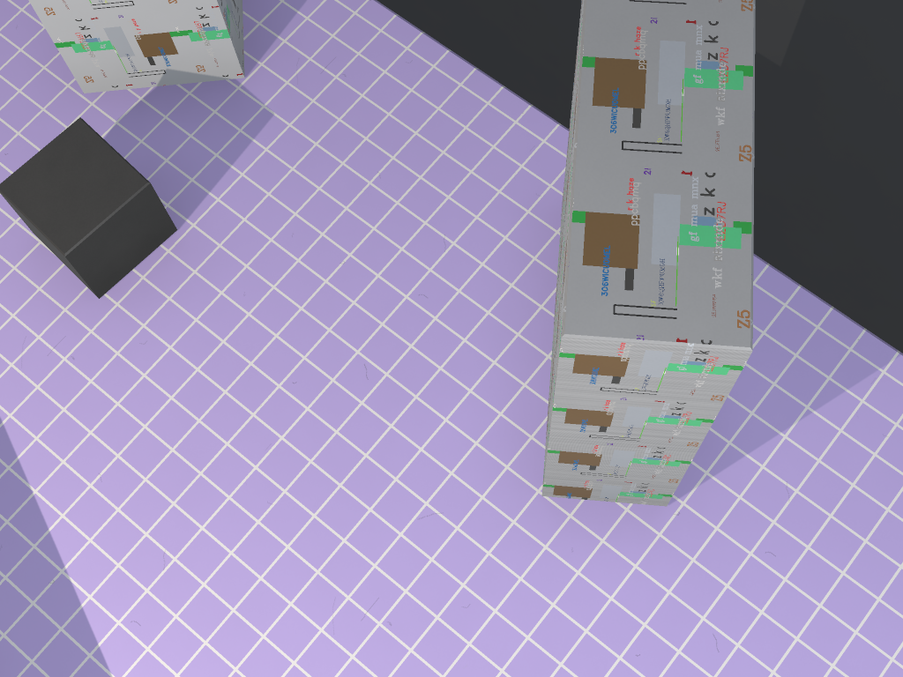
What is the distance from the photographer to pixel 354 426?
585 mm

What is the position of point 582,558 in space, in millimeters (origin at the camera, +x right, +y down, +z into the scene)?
(60, 101, 559)

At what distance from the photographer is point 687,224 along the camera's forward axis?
384mm

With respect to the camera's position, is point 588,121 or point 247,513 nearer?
point 588,121

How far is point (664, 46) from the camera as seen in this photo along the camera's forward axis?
40.8cm

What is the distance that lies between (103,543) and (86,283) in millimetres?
126

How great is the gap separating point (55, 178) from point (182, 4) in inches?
4.12

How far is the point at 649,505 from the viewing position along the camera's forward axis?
1.857 ft

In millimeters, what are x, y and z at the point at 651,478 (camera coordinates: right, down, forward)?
(85, 60, 520)

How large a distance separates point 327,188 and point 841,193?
372 mm

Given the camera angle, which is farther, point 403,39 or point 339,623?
point 403,39

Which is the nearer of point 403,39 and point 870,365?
point 870,365

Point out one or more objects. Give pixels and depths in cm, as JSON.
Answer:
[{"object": "box", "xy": [652, 245], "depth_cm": 38.2}]

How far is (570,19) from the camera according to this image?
87.2cm

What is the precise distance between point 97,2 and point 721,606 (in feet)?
1.336

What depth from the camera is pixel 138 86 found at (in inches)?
25.80

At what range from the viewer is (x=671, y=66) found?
405 millimetres

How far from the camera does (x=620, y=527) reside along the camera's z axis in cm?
56.3
